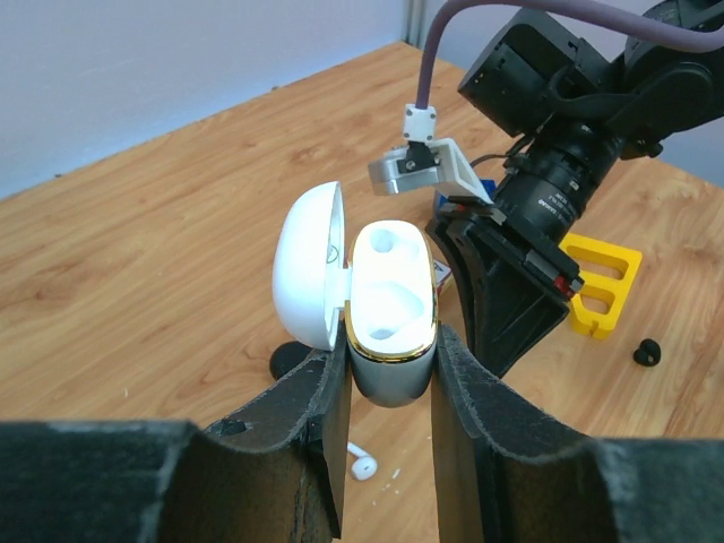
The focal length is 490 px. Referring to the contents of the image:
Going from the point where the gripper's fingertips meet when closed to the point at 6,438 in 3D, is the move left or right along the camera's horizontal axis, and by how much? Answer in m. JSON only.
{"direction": "left", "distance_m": 0.035}

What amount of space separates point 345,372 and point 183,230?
1.481 ft

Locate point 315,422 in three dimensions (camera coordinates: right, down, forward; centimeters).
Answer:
(-0.7, 2.4, 7.8)

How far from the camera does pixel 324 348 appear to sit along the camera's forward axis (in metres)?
0.12

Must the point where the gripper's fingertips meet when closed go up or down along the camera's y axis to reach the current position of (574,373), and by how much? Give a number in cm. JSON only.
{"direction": "down", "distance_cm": 7.2}

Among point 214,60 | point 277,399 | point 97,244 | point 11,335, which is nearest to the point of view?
point 277,399

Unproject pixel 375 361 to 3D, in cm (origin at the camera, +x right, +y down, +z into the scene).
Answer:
(0.3, 2.1, 11.2)

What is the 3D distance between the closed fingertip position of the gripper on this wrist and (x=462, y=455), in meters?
0.07

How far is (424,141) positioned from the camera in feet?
0.97

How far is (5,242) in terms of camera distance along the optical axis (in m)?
0.50

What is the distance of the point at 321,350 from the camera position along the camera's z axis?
11.7 cm

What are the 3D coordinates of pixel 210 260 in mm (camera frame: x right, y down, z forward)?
(-148, -11, 494)

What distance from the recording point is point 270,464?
0.142 feet

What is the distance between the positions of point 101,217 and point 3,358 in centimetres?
17.3

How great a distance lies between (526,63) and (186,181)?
41.1cm

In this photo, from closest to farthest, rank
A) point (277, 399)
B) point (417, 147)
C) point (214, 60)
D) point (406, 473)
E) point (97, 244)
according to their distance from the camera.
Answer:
1. point (277, 399)
2. point (417, 147)
3. point (406, 473)
4. point (97, 244)
5. point (214, 60)

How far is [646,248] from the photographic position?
0.53m

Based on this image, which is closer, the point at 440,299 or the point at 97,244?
the point at 440,299

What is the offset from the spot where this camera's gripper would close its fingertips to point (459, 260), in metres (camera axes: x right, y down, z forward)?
(0.059, -0.026, 0.193)

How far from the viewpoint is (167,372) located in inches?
16.08

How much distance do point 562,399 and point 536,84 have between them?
25.4 centimetres

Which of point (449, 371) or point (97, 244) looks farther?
point (97, 244)

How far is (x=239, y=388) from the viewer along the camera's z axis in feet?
1.31

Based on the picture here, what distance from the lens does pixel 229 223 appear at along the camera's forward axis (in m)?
0.53

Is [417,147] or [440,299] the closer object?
[417,147]

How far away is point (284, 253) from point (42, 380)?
381 mm

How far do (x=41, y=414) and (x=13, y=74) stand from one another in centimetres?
34.5
